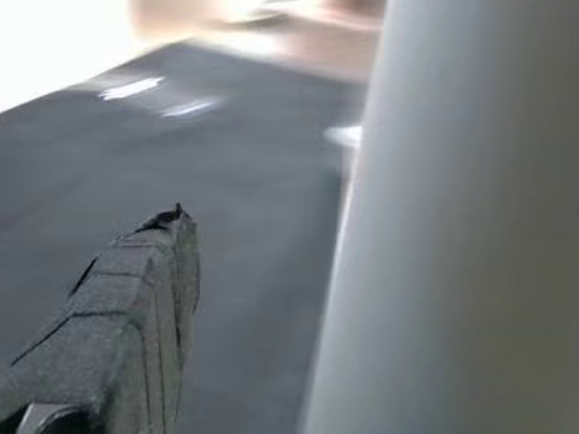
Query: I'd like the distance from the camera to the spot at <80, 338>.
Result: approximately 7 cm
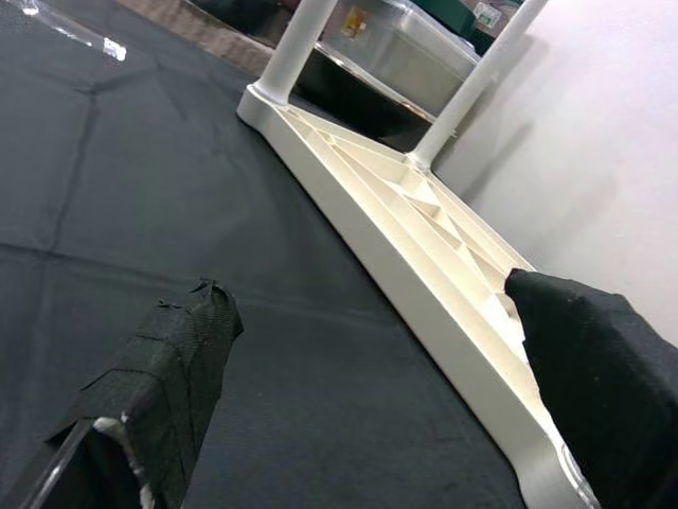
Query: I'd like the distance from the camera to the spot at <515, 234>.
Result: approximately 78 cm
